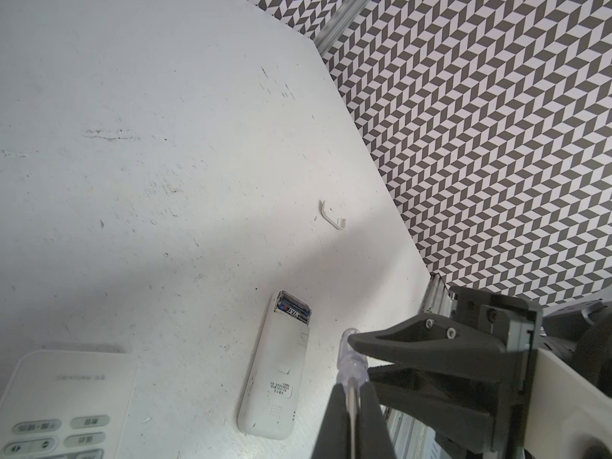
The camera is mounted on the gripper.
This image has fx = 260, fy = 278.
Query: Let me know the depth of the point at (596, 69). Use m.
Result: 0.460 m
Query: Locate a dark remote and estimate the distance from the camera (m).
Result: not in frame
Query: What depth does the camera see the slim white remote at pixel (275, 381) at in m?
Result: 0.247 m
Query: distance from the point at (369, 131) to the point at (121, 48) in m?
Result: 0.581 m
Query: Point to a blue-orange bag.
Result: blue-orange bag not found
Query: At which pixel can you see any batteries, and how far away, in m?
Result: (294, 311), 0.301 m
